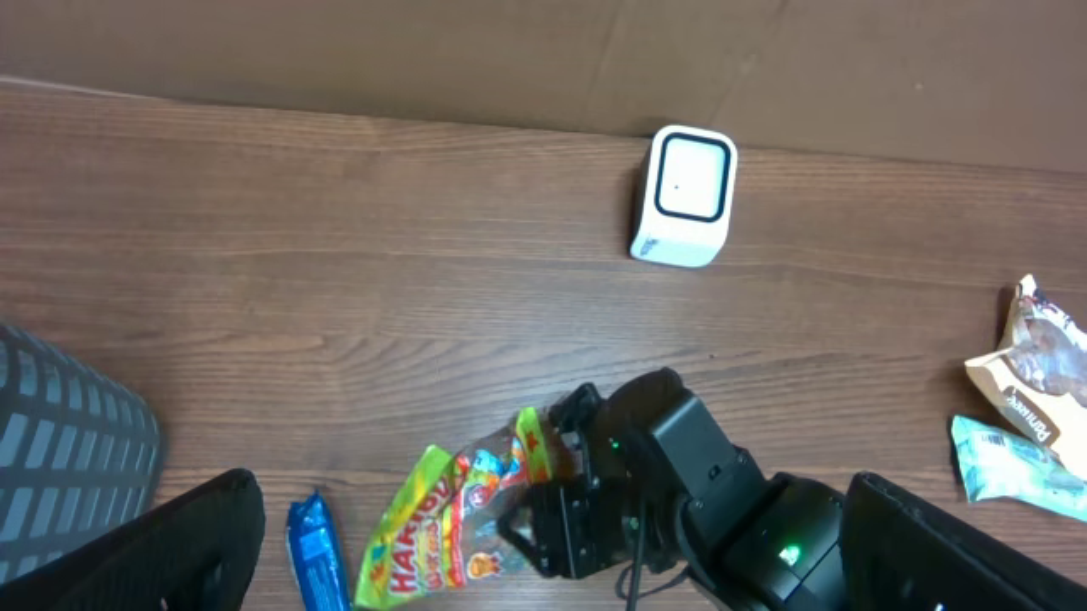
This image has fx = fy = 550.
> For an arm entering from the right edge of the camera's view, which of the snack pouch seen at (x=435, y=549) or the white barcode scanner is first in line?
the white barcode scanner
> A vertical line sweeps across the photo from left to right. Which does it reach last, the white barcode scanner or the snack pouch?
the white barcode scanner
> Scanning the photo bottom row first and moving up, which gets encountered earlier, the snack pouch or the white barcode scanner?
the snack pouch
